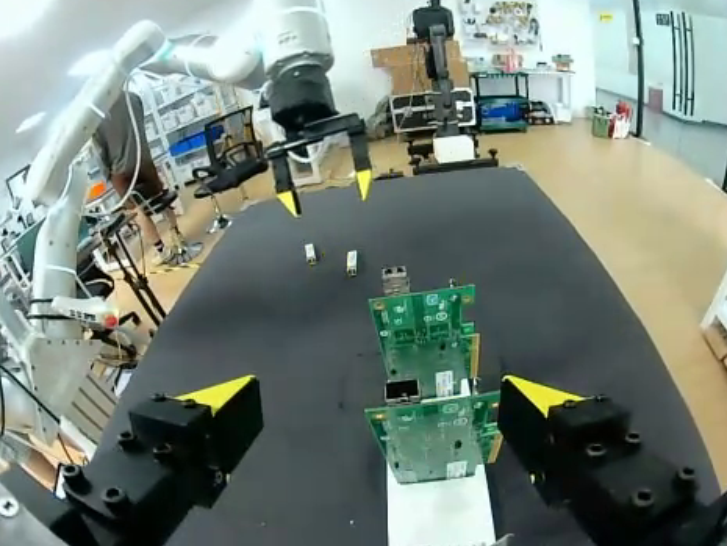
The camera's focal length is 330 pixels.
Query: depth of the white holder seen at x=441, y=528
Result: 7.3 inches
Query: Calculate the distance from the spot at x=604, y=207 to the cards seen at x=435, y=434.
Result: 89.8 inches
Query: Estimate the camera's range to the spot at x=474, y=407.
Result: 5.2 inches
